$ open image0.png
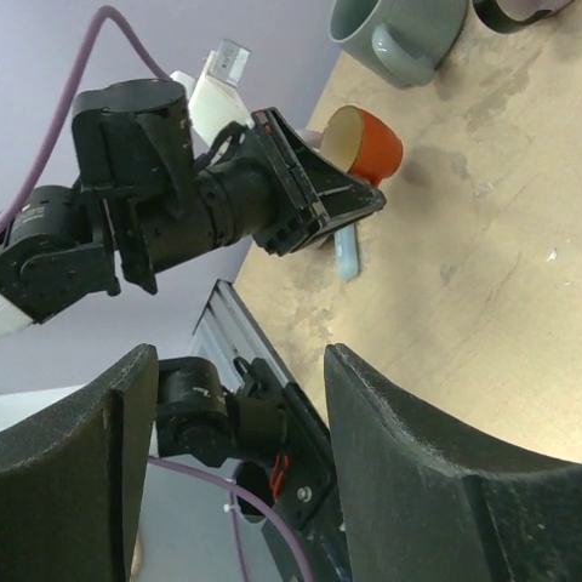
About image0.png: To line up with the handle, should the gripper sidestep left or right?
right

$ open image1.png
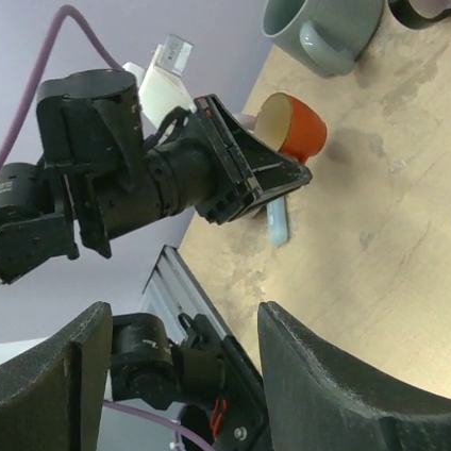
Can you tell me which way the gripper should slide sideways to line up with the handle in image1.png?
right

